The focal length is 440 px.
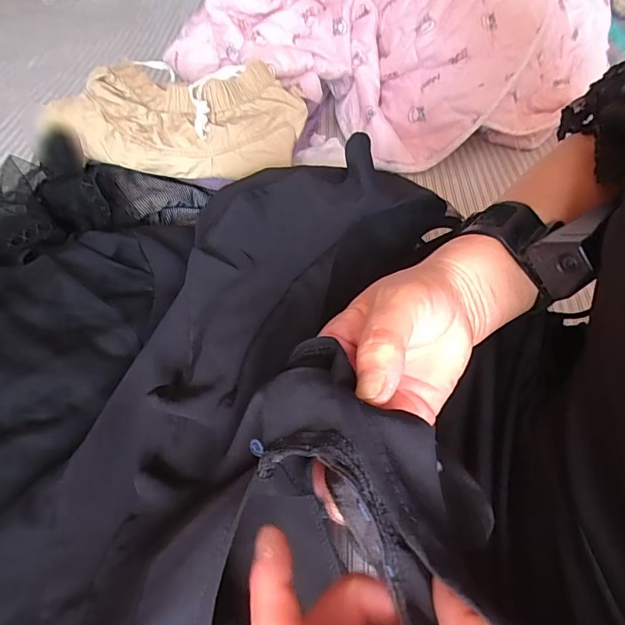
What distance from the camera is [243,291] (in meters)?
0.305

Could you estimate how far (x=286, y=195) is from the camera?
13.29 inches

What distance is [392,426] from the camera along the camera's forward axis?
0.163m

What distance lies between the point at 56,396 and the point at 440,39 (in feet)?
2.096

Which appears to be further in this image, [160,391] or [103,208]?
[103,208]

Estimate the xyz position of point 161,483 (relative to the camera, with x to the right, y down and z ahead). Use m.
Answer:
(-0.108, 0.123, 0.315)

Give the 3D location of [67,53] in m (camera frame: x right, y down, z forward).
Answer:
(-0.526, -0.556, 0.946)

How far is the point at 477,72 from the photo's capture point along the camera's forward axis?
0.605 m

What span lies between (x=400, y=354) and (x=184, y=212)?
1.256 ft

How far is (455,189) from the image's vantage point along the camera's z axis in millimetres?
652

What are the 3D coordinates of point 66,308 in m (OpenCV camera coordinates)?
(-0.214, -0.003, 0.382)

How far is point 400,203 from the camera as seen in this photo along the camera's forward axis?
33.1cm

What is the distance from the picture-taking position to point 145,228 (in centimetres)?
43.1

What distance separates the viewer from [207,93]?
1.628 feet

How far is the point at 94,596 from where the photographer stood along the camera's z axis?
28.5 centimetres

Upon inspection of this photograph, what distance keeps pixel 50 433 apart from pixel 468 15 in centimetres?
71.3

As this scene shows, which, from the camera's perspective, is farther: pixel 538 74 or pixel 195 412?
pixel 538 74

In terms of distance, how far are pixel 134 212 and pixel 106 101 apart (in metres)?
0.140

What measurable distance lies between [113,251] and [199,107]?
19.7 cm

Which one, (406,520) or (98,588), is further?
(98,588)

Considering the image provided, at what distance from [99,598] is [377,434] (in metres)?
0.244

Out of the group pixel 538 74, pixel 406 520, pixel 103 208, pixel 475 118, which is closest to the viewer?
pixel 406 520

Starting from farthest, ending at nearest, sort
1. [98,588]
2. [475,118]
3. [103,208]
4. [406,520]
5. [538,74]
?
[538,74] → [475,118] → [103,208] → [98,588] → [406,520]
